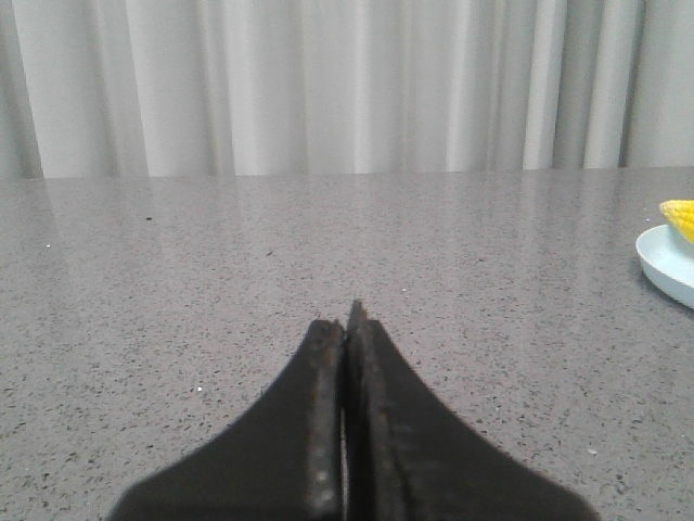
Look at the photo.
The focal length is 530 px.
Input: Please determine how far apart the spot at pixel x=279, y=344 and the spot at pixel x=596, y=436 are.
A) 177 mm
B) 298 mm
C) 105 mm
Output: A) 177 mm
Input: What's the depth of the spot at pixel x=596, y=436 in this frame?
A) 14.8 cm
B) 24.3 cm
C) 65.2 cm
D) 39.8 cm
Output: B) 24.3 cm
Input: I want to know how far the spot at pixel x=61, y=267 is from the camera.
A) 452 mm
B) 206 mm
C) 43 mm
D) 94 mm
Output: A) 452 mm
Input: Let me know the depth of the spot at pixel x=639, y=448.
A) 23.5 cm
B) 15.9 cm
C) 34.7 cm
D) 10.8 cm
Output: A) 23.5 cm
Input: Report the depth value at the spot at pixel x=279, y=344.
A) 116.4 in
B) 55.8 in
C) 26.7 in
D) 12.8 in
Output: D) 12.8 in
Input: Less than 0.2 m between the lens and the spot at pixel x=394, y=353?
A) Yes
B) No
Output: A) Yes
